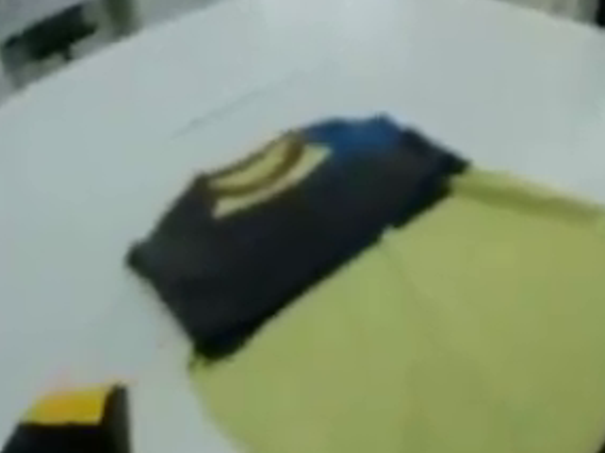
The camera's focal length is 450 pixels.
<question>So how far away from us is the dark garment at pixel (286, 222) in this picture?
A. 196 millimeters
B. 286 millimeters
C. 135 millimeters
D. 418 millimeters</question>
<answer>D</answer>
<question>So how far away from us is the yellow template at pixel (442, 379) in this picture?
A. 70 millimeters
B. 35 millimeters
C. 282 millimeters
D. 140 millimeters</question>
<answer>C</answer>
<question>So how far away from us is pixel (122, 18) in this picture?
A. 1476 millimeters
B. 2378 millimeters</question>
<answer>B</answer>
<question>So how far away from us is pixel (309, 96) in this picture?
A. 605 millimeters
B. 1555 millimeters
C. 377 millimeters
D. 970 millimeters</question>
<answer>A</answer>
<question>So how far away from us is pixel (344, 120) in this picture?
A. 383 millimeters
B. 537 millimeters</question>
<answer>B</answer>
